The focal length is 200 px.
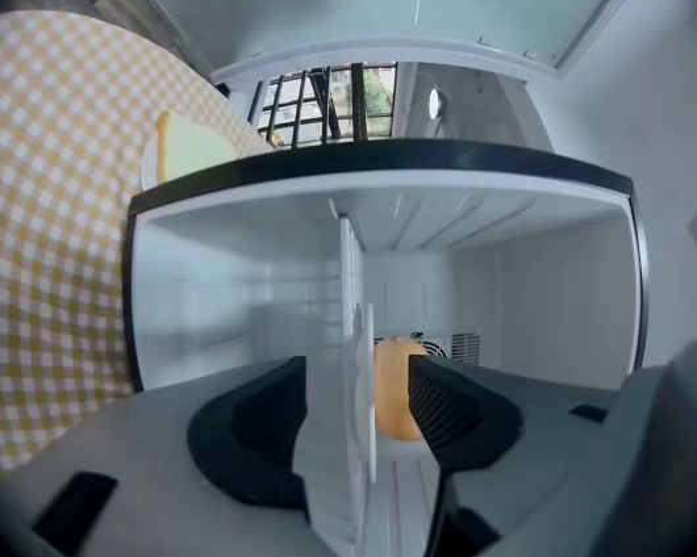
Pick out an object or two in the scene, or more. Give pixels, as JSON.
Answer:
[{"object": "white plate", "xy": [371, 398]}, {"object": "checked table", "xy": [16, 254]}]

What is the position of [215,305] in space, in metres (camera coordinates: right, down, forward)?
(-0.159, 0.034, 0.214)

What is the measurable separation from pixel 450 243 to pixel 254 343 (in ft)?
1.022

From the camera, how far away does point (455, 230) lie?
170 mm

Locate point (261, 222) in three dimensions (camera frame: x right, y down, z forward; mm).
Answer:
(-69, -43, 145)

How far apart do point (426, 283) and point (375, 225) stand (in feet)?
0.561

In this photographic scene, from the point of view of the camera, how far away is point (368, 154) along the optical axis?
93 millimetres

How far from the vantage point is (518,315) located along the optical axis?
0.226 metres

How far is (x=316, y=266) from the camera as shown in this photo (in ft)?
0.994

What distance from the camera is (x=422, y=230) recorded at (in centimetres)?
17.2

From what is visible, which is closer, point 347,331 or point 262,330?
point 347,331

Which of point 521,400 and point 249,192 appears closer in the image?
point 521,400

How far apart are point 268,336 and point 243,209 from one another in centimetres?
24.2

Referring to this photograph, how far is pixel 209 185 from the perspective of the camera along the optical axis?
10.8 centimetres

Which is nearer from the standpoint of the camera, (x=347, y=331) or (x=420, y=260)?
(x=347, y=331)

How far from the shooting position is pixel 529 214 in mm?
115

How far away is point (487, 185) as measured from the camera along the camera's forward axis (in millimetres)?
86
